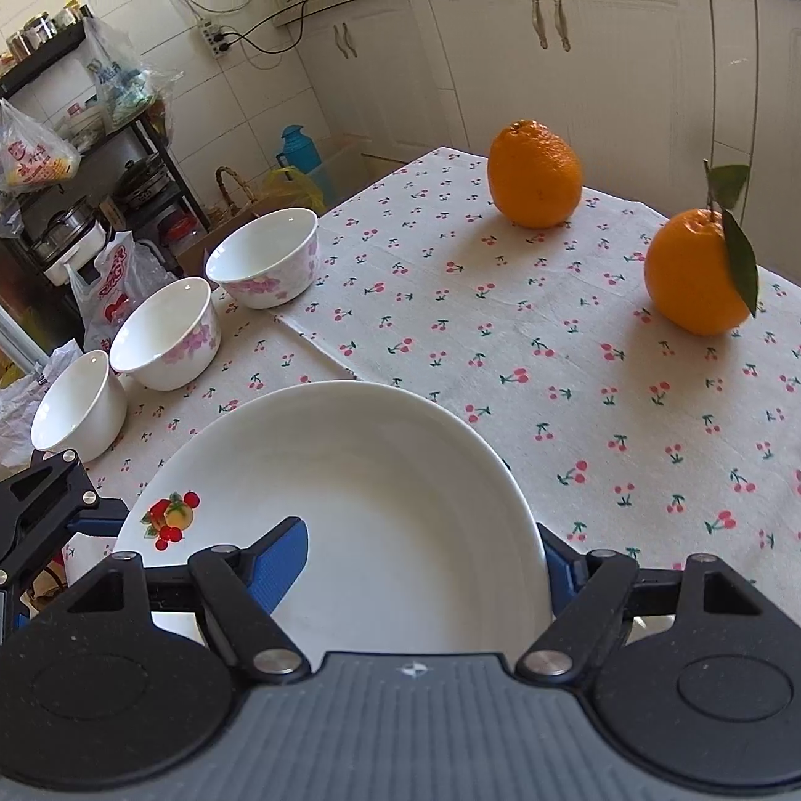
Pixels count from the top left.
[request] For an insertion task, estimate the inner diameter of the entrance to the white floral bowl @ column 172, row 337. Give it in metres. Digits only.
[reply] 0.103
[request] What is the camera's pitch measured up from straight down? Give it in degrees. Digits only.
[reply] 40
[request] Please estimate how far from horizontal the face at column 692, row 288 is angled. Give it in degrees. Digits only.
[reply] 82
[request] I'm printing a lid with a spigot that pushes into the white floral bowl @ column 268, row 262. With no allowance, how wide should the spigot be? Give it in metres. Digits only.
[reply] 0.101
